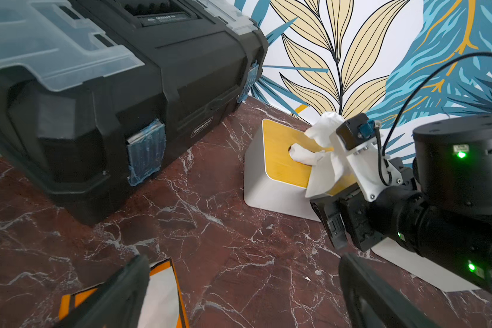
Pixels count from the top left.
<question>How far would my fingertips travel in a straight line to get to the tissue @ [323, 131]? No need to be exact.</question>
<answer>25 cm.</answer>
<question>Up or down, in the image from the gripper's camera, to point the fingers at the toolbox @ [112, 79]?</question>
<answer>Up.</answer>
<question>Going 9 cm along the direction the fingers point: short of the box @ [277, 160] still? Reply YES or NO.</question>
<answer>YES.</answer>
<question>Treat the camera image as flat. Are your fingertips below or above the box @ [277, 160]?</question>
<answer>Below.</answer>
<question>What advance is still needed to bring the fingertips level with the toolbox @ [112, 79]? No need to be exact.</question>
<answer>12 cm.</answer>
